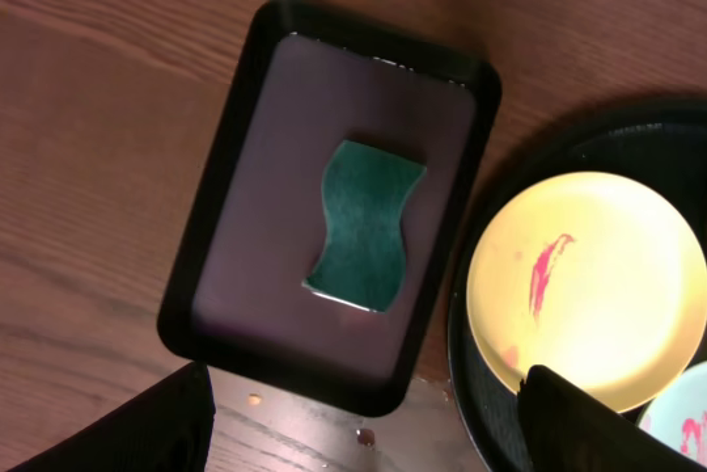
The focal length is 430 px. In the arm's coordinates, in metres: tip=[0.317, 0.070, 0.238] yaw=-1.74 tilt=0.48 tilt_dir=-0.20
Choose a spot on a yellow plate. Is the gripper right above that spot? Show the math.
Yellow plate: pixel (589, 286)
Spot straight below the gripper: (360, 290)
Error right in the image ≈ 0.182 m
Error up in the image ≈ 0.001 m
Image right, in the arm's axes = (cos(yaw), sin(yaw)) = (cos(-1.74), sin(-1.74)) = (-0.168, -0.986)
Image up, in the arm's axes = (-sin(yaw), cos(yaw)) = (0.986, -0.168)
Move = error right × image right + error up × image up = 0.182 × (-0.168, -0.986) + 0.001 × (0.986, -0.168) = (-0.030, -0.180) m
Goal = tip + move = (0.317, 0.070) + (-0.030, -0.180) = (0.287, -0.110) m
Distance to move = √((-0.030)² + (-0.180)²) = 0.182 m
Lined up (within 0.02 m)? 0.182 ≥ 0.02, so no
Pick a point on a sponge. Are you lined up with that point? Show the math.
Sponge: pixel (371, 178)
Spot straight below the gripper: (360, 290)
Error right in the image ≈ 0.007 m
Error up in the image ≈ 0.081 m
Image right, in the arm's axes = (cos(yaw), sin(yaw)) = (cos(-1.74), sin(-1.74)) = (-0.168, -0.986)
Image up, in the arm's axes = (-sin(yaw), cos(yaw)) = (0.986, -0.168)
Move = error right × image right + error up × image up = 0.007 × (-0.168, -0.986) + 0.081 × (0.986, -0.168) = (0.079, -0.021) m
Goal = tip + move = (0.317, 0.070) + (0.079, -0.021) = (0.396, 0.049) m
Distance to move = √(0.079² + (-0.021)²) = 0.082 m
Lined up (within 0.02 m)? 0.082 ≥ 0.02, so no
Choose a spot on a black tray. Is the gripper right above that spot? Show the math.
Black tray: pixel (670, 143)
Spot straight below the gripper: (360, 290)
Error right in the image ≈ 0.248 m
Error up in the image ≈ 0.115 m
Image right, in the arm's axes = (cos(yaw), sin(yaw)) = (cos(-1.74), sin(-1.74)) = (-0.168, -0.986)
Image up, in the arm's axes = (-sin(yaw), cos(yaw)) = (0.986, -0.168)
Move = error right × image right + error up × image up = 0.248 × (-0.168, -0.986) + 0.115 × (0.986, -0.168) = (0.072, -0.264) m
Goal = tip + move = (0.317, 0.070) + (0.072, -0.264) = (0.389, -0.194) m
Distance to move = √(0.072² + (-0.264)²) = 0.274 m
Lined up (within 0.02 m)? 0.274 ≥ 0.02, so no
